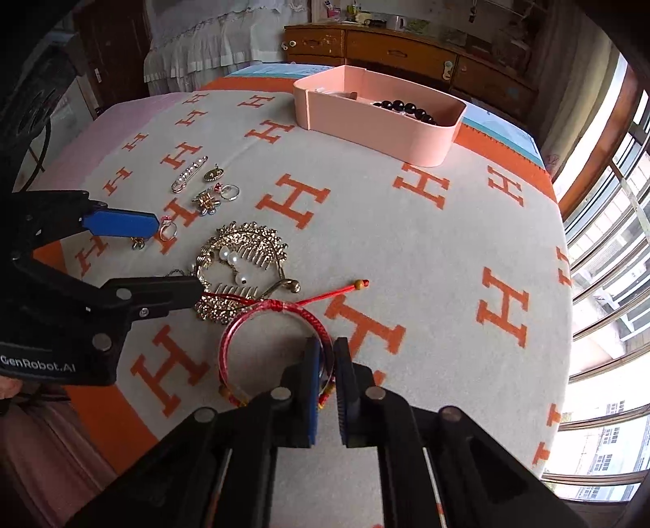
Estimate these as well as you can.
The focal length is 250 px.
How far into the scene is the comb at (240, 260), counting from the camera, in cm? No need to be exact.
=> about 16 cm
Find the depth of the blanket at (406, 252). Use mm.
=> about 159 mm
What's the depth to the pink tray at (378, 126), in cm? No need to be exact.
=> about 19 cm
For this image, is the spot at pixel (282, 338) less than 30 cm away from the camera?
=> yes
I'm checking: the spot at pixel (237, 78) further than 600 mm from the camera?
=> no
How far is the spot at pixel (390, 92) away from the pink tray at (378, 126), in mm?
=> about 132 mm
